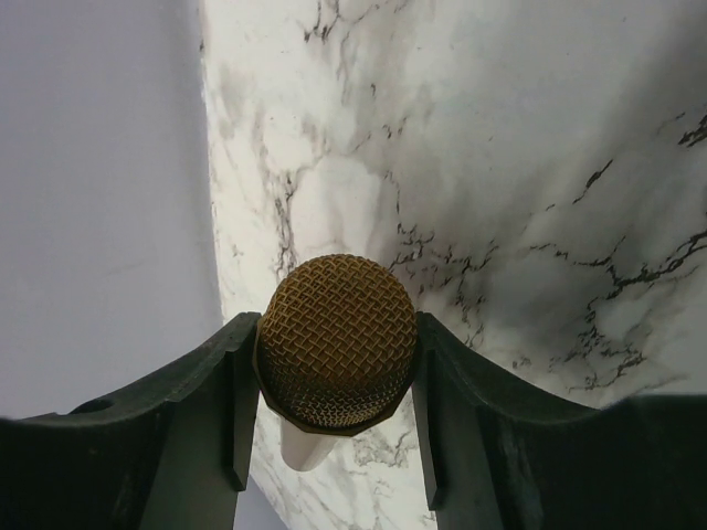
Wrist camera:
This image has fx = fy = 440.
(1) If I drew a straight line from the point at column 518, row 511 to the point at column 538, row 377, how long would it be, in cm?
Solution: approximately 8.6 cm
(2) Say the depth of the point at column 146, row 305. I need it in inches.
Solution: approximately 12.7 in
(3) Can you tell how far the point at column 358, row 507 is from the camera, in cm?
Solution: approximately 33.3 cm
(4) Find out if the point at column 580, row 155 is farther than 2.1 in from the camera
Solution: yes
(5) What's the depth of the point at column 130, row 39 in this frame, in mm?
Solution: approximately 200 mm
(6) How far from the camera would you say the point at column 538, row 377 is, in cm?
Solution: approximately 13.9 cm
